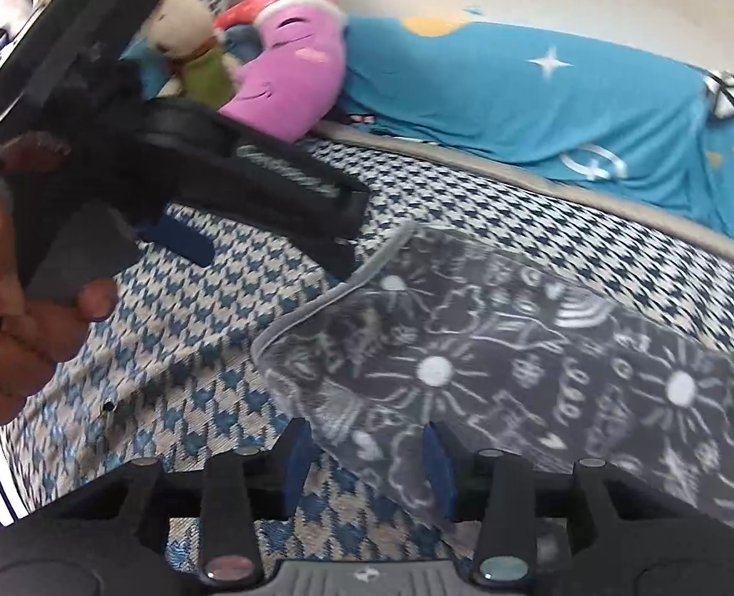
depth to the garment at pixel (487, 362): 9.2 inches
point (183, 346) ↔ the garment at pixel (487, 362) distance: 7.6 inches
point (353, 505) to point (709, 115) dist: 18.9 inches
point (183, 346) z-depth: 11.5 inches
